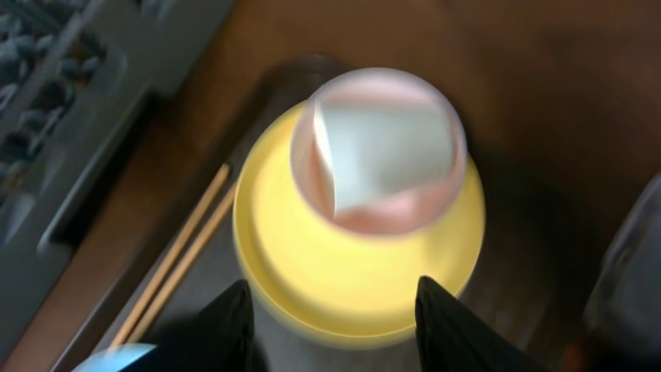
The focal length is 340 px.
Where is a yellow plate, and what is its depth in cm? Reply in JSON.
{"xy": [334, 278], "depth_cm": 25.9}
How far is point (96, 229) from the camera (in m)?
0.281
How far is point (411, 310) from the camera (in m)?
0.244
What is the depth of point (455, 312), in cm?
7.1
